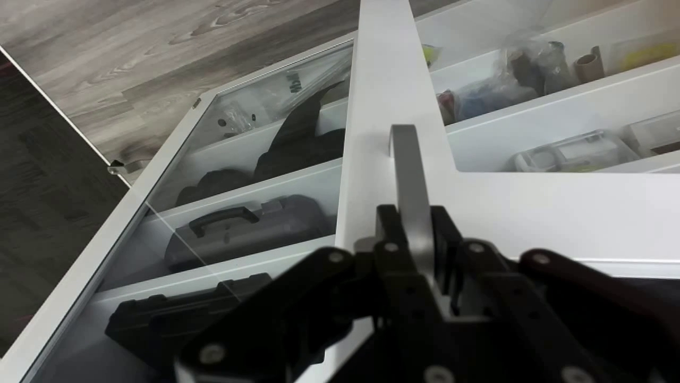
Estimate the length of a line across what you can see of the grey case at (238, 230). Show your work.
Physical span ≈ 33.3 cm
Edges: (166, 249), (321, 210)
Span in pixels = √((321 − 166)² + (249 − 210)²) = 160 px
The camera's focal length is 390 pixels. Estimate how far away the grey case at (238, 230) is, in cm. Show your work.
Depth = focal length × physical span / span in pixels = 390 × 33.3 / 160 = 81.2 cm
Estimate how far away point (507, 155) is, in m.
0.69
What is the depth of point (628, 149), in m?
0.60
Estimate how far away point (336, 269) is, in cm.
11.4
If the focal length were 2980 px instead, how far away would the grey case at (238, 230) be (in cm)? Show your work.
Depth = focal length × physical span / span in pixels = 2980 × 33.3 / 160 = 620.2 cm
